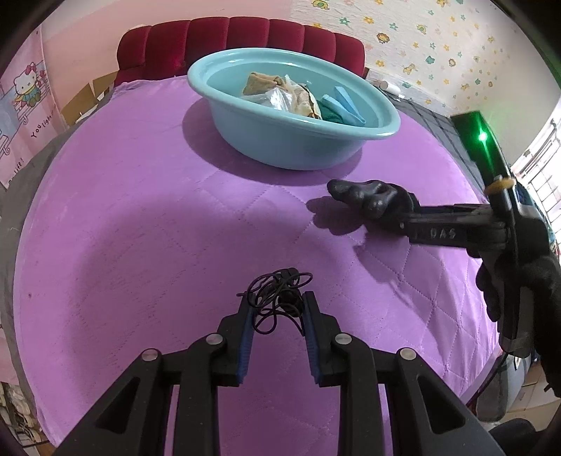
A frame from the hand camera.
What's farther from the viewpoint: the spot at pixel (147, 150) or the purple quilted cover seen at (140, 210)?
The spot at pixel (147, 150).

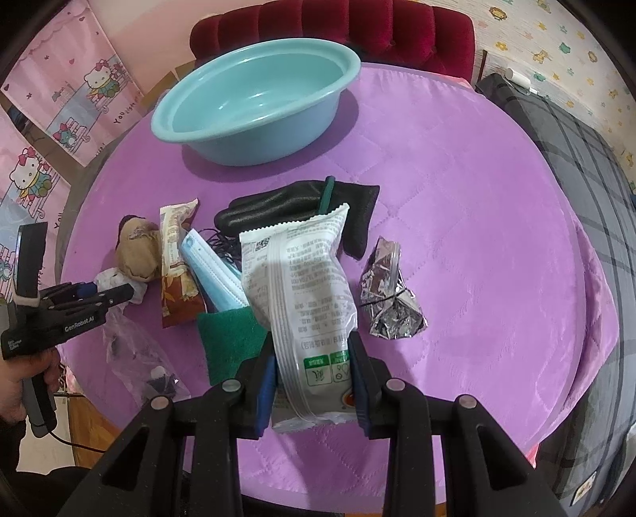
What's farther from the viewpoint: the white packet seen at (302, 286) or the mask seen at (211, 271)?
The mask.

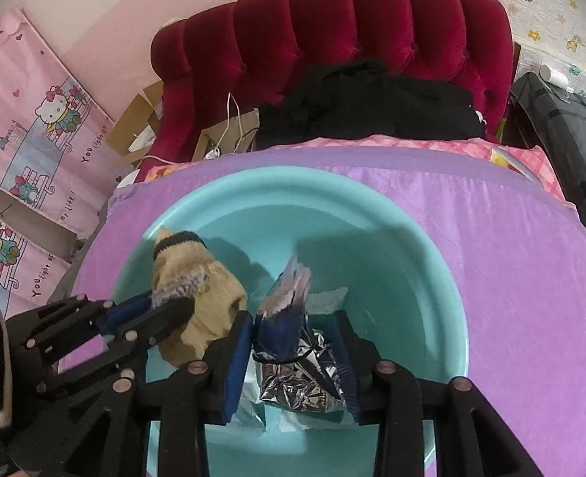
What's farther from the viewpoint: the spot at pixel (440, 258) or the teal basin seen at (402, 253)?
The teal basin seen at (402, 253).

